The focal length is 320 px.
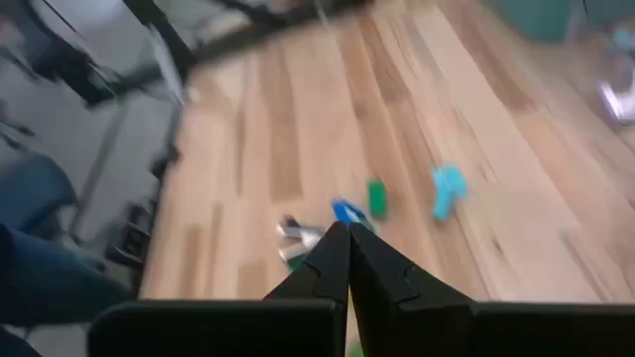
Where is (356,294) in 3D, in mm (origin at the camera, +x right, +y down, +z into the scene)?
(10, 31, 88)

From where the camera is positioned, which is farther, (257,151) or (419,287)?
(257,151)

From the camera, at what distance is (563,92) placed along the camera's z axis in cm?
37.0

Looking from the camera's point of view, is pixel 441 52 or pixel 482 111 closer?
pixel 482 111

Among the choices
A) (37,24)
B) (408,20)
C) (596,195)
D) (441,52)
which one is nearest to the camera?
(596,195)

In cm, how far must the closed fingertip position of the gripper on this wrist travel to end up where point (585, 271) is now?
27.6

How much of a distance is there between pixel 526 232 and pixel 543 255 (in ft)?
0.079

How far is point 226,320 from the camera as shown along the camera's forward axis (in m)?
0.035

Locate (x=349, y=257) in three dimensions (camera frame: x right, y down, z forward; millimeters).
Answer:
(8, 20, 81)

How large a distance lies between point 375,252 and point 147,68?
0.815 m

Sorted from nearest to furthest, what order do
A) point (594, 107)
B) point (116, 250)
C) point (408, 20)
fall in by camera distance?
point (594, 107) → point (116, 250) → point (408, 20)

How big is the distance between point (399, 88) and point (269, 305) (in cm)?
46.7

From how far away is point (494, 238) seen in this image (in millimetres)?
310

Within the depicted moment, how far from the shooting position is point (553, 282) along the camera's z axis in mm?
275

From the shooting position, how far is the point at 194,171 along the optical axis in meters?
0.515

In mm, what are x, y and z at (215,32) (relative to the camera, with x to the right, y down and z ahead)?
(-235, -337, 735)

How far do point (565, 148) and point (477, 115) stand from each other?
0.319 feet

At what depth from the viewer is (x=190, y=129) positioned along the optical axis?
1.919 feet

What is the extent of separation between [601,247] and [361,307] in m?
0.303

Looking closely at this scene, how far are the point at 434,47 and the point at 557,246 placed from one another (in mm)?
329

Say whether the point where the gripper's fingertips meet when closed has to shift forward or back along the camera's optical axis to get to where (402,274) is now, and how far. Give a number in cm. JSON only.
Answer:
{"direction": "back", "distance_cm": 4.1}

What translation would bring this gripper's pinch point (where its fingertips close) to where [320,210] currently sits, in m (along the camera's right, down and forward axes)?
(-0.008, 0.019, 0.285)

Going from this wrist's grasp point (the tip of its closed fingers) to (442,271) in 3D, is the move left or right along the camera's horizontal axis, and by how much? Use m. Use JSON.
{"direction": "right", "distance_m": 0.108}

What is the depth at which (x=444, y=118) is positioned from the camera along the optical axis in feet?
1.337

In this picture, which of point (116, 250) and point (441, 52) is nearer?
point (116, 250)

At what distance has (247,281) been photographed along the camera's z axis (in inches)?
14.74

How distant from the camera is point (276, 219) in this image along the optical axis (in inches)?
16.11
